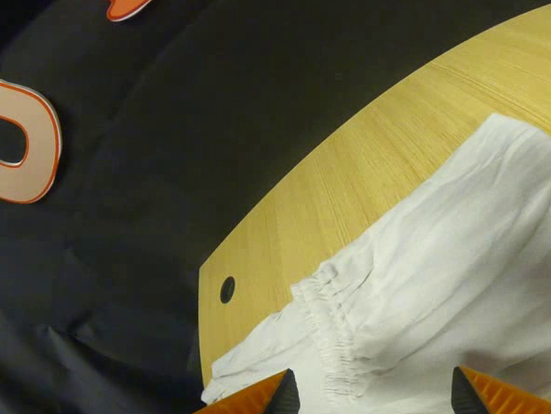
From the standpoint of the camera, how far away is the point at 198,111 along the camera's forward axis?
1.405 ft

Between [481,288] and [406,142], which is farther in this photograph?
[406,142]

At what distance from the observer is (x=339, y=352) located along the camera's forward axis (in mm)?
235

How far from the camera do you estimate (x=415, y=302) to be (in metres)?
0.197

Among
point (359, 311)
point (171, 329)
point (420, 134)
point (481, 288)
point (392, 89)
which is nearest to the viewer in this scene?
point (481, 288)

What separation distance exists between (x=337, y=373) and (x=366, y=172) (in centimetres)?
28.6

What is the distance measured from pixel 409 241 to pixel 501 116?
165 millimetres

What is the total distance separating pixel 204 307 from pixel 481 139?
0.644m

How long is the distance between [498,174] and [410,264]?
116 mm

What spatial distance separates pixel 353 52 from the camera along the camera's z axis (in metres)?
0.388

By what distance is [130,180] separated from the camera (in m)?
0.487

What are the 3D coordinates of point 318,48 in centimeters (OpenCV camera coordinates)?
(4.1, -26.4, 37.9)

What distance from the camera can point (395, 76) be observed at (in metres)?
0.430

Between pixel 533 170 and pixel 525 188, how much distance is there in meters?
0.021

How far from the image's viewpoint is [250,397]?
0.108 meters

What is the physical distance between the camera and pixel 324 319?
26.2cm

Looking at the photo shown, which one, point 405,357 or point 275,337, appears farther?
point 275,337

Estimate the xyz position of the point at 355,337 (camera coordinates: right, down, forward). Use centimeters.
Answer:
(6.5, 12.9, 23.2)

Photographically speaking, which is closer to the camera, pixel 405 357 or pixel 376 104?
pixel 405 357

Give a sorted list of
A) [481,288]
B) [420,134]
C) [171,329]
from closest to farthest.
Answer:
1. [481,288]
2. [420,134]
3. [171,329]

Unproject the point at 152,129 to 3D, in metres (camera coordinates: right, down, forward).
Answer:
(-0.201, -0.140, 0.429)

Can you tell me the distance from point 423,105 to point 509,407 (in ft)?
1.350

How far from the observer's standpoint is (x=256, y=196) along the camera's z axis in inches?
23.49
